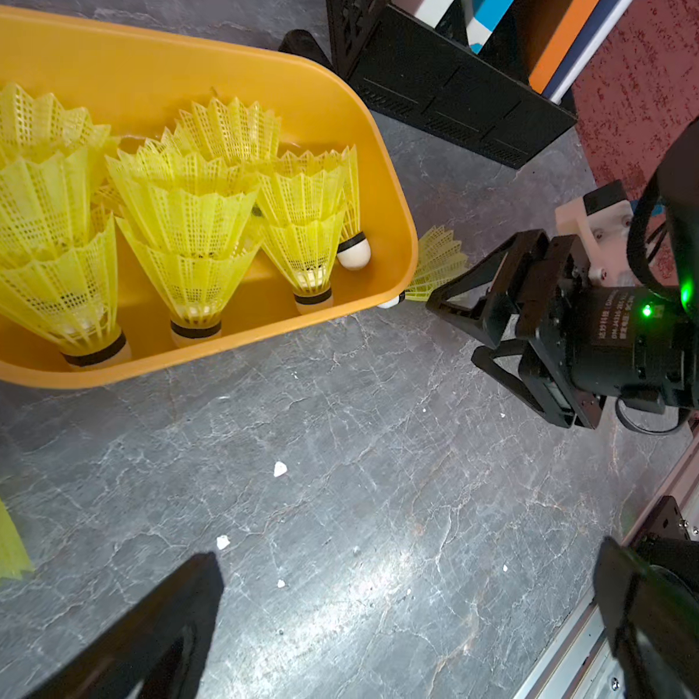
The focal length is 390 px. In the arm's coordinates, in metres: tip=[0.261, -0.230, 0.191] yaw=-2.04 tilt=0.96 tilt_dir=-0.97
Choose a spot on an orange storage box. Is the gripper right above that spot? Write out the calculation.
Orange storage box: at (144, 55)
Spot straight below the gripper: (239, 524)
Gap right in the image ≈ -0.091 m
Gap up in the image ≈ 0.226 m
Image right, in the arm's axes = (cos(yaw), sin(yaw)) = (cos(-2.04), sin(-2.04)) = (-0.452, -0.892)
Image up, in the arm's axes = (-sin(yaw), cos(yaw)) = (0.892, -0.452)
Move = gap right · image right + gap up · image up = -0.091 · (-0.452, -0.892) + 0.226 · (0.892, -0.452) = (0.243, -0.021) m
Target = tip + move = (0.261, -0.230) + (0.243, -0.021) = (0.504, -0.251) m
Length of the move = √(0.243² + (-0.021)²) = 0.244 m
Lined up (within 0.02 m)? 0.244 ≥ 0.02, so no
